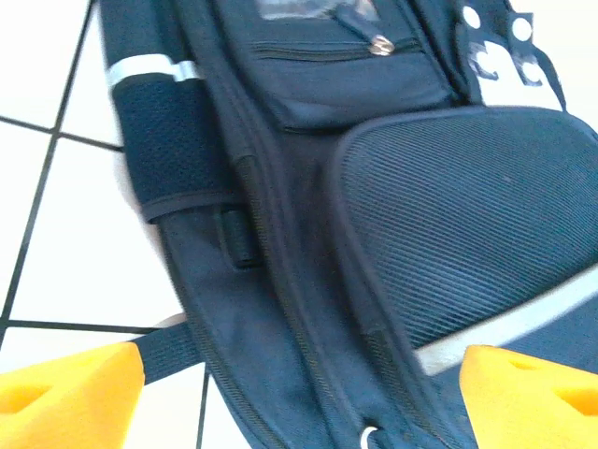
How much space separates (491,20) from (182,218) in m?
0.27

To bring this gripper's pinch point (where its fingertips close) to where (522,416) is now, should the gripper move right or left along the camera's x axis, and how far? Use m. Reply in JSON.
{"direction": "right", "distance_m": 0.042}

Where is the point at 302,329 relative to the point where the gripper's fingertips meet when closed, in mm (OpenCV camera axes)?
(1, 7, 56)

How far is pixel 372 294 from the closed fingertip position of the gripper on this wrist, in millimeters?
51

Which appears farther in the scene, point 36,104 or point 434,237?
point 36,104

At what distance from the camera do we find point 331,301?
0.15 meters

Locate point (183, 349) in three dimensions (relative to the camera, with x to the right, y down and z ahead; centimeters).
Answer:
(-6.2, 6.7, 20.2)

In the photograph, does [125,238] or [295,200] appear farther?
[125,238]

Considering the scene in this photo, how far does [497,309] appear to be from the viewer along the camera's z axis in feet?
0.46

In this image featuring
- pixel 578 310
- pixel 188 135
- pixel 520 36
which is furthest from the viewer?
pixel 520 36

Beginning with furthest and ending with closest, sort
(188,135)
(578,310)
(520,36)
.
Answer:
(520,36) > (188,135) > (578,310)

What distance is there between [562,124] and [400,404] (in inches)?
7.55

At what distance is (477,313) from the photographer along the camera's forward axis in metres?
0.14

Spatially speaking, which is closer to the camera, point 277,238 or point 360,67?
point 277,238

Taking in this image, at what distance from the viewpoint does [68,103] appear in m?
0.21

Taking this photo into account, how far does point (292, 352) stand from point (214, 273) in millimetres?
53

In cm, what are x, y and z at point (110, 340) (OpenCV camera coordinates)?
(-9.7, 5.9, 19.1)

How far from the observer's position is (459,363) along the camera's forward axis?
0.13 metres

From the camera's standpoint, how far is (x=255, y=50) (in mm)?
183

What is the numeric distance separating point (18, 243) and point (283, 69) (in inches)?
6.18

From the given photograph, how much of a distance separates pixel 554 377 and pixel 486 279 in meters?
0.08

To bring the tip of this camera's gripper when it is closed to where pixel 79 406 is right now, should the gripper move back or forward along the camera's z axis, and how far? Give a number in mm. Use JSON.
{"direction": "back", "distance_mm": 24}

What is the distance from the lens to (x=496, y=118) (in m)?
0.20

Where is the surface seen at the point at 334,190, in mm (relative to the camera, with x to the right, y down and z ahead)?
(14, -14, 145)

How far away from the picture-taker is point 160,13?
0.20 meters

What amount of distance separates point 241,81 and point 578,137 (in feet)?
0.65

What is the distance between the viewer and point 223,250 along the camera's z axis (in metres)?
0.18
